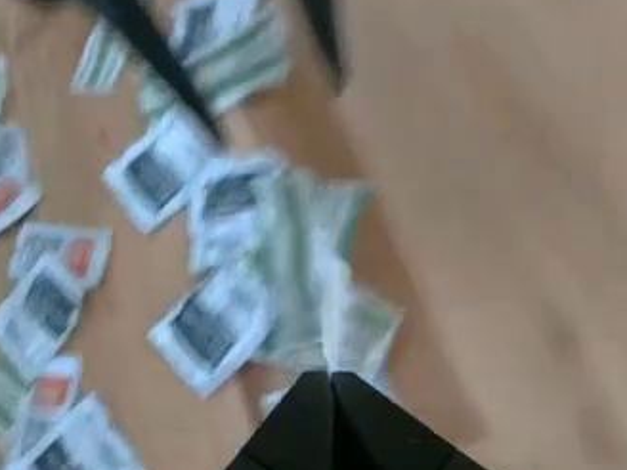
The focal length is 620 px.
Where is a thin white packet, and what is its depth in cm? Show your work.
Position in the image: (209, 335)
Opposite edges: (173, 370), (261, 282)
Apparent span = √((261 - 173)² + (370 - 282)²) = 124 px
True span ≈ 5.7 cm
Distance = focal length × true span / apparent span = 620 × 5.7 / 124 = 28.5 cm
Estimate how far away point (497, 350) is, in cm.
23.4
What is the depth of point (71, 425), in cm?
29.4
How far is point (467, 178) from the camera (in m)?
0.26
